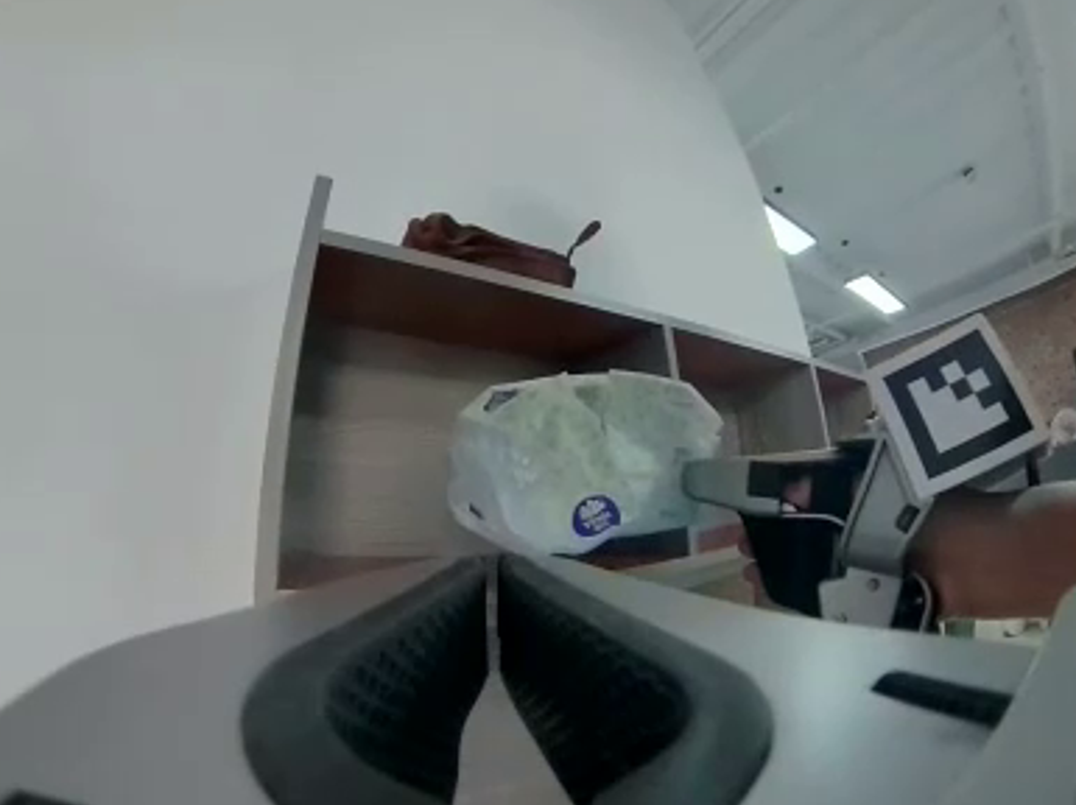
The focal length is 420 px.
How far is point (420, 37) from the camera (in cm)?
57.3
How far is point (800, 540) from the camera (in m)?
0.181
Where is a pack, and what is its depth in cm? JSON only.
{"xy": [582, 457], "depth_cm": 24.1}
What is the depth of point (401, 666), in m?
0.070
